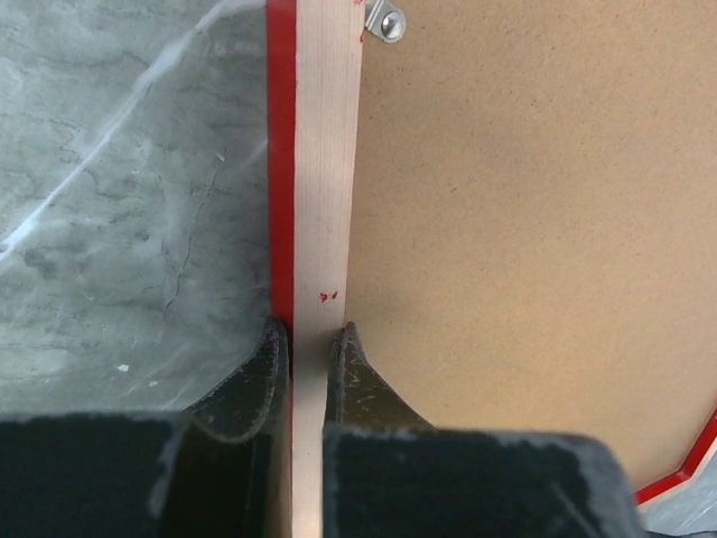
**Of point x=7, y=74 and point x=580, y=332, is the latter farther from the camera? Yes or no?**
Yes

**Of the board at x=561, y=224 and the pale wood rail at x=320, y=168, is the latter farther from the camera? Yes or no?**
No

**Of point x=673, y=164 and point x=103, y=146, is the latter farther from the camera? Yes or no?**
No

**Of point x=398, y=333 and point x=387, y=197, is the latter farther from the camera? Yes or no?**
No

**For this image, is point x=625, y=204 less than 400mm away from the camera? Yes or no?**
Yes

